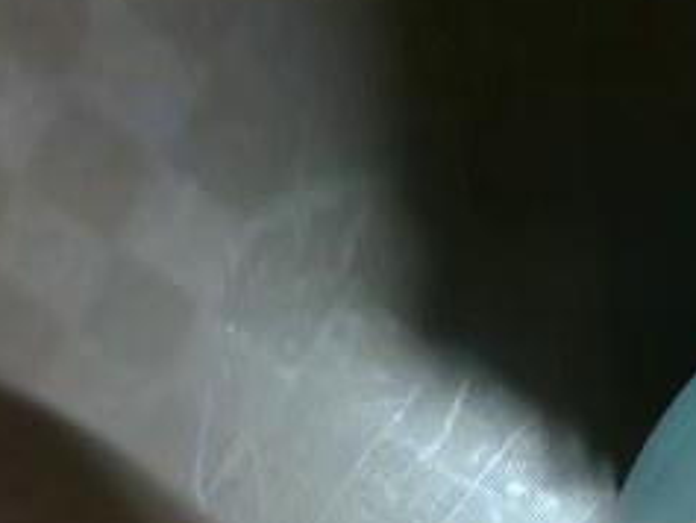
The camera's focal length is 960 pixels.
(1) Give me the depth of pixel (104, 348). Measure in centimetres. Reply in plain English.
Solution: The depth of pixel (104, 348) is 12.0 cm.
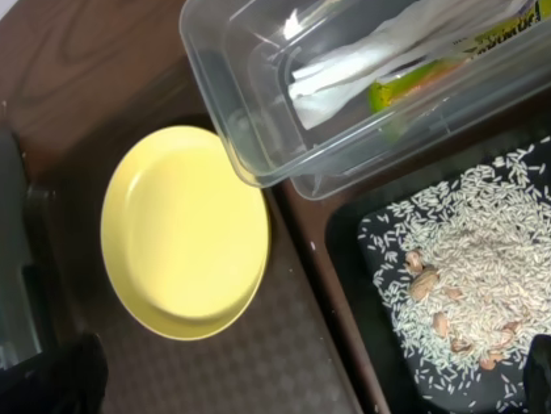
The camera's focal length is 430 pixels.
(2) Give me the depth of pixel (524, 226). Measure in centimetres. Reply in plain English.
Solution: The depth of pixel (524, 226) is 26.0 cm.
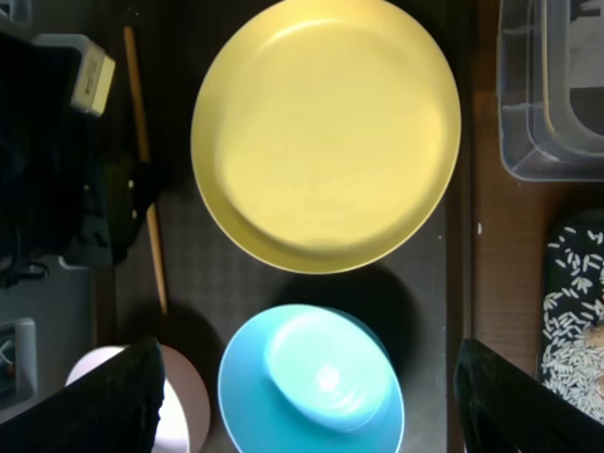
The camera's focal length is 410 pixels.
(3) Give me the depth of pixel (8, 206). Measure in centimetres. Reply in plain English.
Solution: The depth of pixel (8, 206) is 20.4 cm.
